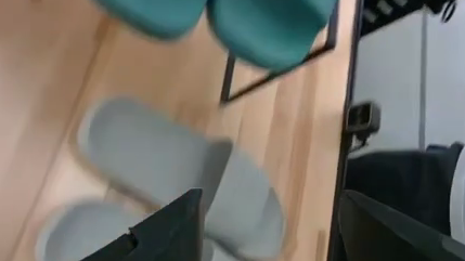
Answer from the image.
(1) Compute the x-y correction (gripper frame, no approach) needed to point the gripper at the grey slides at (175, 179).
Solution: 3.2 inches to the left / 4.1 inches down
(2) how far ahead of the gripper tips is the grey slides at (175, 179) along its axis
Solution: 9.2 inches
